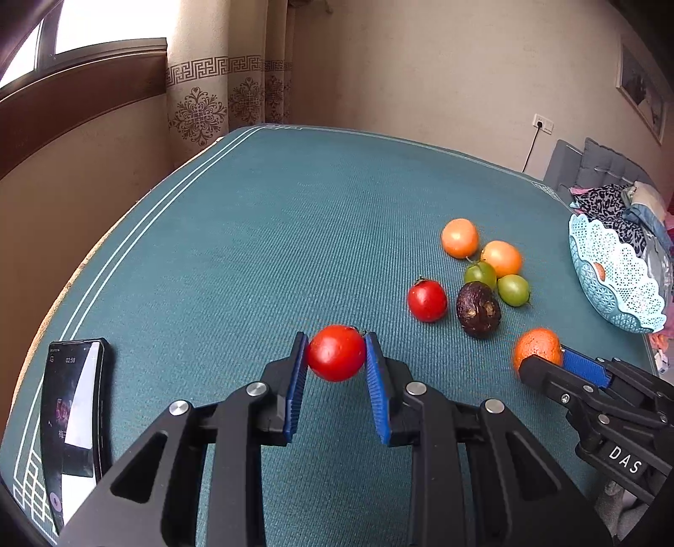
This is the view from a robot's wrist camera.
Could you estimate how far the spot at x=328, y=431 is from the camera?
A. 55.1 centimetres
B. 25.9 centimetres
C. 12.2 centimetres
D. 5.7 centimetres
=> C. 12.2 centimetres
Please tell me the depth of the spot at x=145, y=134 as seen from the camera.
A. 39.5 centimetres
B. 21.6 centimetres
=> A. 39.5 centimetres
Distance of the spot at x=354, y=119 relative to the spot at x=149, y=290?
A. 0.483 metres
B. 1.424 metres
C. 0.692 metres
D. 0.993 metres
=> B. 1.424 metres
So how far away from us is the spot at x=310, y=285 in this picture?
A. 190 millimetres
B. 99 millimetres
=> A. 190 millimetres
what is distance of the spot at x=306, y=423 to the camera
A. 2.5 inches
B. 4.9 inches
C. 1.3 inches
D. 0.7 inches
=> B. 4.9 inches
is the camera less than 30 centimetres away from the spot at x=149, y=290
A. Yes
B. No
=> A. Yes
